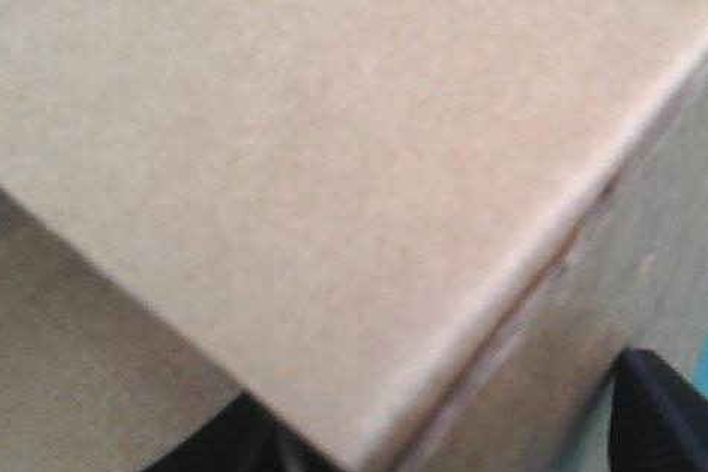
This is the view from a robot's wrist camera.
- alignment offset from the gripper's centerline to the cover near [421, 105] (cm): left 0.6, up 5.5
